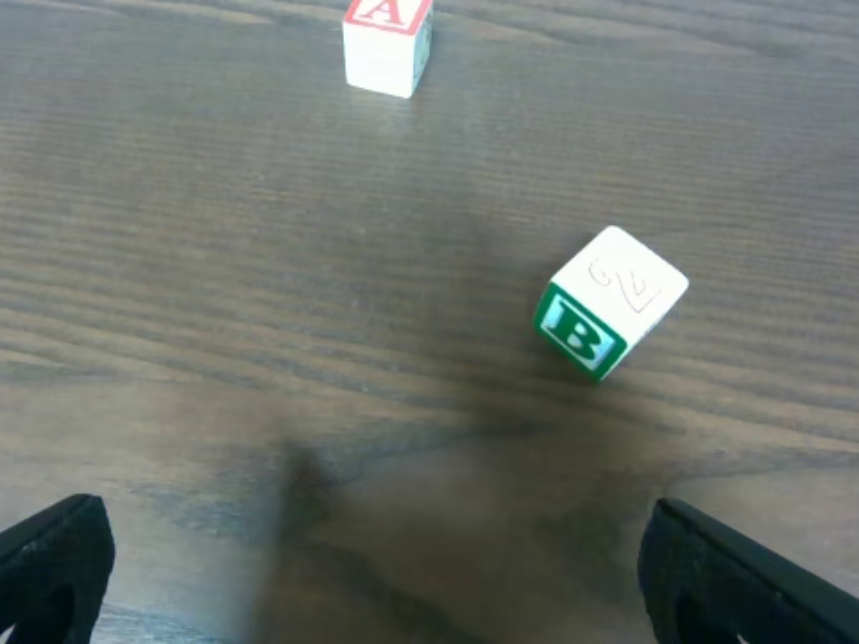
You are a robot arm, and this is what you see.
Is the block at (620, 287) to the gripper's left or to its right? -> The block at (620, 287) is positioned to the gripper's right.
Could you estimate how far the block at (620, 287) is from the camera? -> The block at (620, 287) has a depth from the camera of 17.2 cm.
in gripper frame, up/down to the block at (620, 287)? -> To bring the jaws onto the block at (620, 287) vertically in the wrist view, the gripper should travel 0.6 cm up.
